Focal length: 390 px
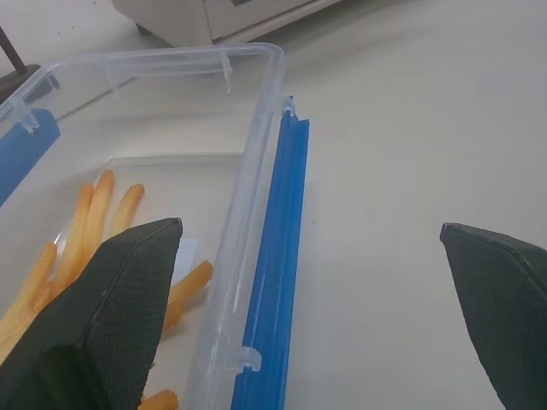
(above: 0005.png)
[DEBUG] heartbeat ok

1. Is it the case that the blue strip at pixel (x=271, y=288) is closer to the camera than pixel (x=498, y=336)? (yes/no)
No.
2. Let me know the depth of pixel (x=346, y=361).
14.6 centimetres.
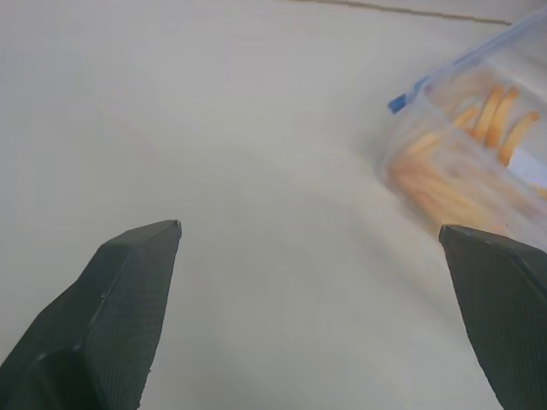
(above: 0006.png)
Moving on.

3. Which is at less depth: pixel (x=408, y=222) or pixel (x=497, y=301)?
Pixel (x=497, y=301).
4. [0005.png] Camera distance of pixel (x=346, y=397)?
13.6 centimetres.
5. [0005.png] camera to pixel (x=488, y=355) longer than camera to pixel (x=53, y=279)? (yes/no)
No.
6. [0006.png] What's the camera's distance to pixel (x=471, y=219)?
20.6 centimetres.
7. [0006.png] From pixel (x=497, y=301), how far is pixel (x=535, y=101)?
25.1 centimetres.
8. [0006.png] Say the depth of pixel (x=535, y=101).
26.3 centimetres.
